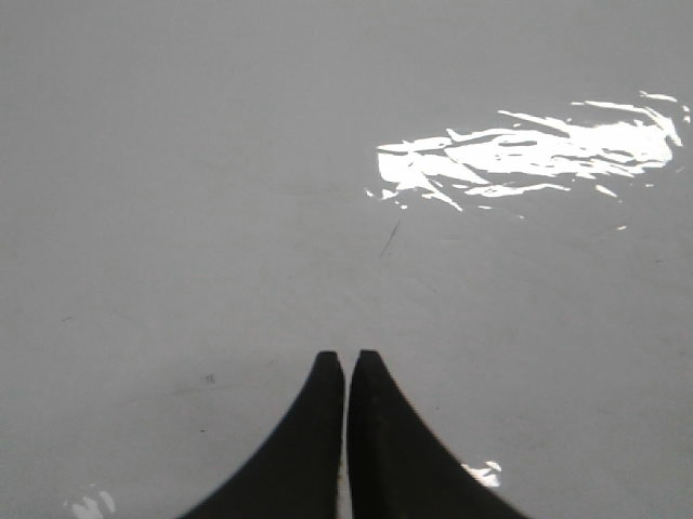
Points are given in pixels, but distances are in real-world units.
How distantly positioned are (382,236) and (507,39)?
0.366ft

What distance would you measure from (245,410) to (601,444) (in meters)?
0.122

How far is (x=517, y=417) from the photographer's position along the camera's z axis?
185 mm

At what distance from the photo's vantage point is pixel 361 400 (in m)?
0.092

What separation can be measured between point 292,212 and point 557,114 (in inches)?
4.73

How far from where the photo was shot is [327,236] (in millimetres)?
213

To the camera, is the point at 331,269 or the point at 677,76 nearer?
the point at 331,269

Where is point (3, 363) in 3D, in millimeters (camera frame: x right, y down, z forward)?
(-127, 47, 200)

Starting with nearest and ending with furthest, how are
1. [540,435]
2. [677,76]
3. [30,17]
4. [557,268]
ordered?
[540,435]
[557,268]
[677,76]
[30,17]

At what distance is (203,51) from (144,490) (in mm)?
185

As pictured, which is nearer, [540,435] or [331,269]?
[540,435]

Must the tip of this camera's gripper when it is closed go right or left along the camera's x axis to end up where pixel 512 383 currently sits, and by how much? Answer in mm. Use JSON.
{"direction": "right", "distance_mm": 59}

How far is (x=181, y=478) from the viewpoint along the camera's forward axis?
0.183m

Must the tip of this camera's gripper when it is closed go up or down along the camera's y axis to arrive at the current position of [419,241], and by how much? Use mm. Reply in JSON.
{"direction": "up", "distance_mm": 32}

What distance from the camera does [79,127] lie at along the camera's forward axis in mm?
237

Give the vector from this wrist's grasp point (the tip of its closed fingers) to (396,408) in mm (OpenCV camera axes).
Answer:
(9, -5, -27)

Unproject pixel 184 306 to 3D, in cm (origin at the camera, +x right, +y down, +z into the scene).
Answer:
(-6.2, 2.6, 20.4)

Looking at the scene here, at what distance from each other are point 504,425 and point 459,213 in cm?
8.1

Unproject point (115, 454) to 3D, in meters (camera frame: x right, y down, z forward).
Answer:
(-0.080, 0.075, 0.186)

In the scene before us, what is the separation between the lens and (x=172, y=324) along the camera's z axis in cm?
20.2

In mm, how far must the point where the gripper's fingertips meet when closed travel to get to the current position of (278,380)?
83

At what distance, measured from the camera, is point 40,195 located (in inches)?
8.86

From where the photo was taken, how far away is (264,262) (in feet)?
0.689

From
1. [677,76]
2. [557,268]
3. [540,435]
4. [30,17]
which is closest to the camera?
[540,435]

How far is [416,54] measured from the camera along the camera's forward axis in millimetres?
244

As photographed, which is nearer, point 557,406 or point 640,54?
point 557,406

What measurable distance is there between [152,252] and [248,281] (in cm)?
4.1
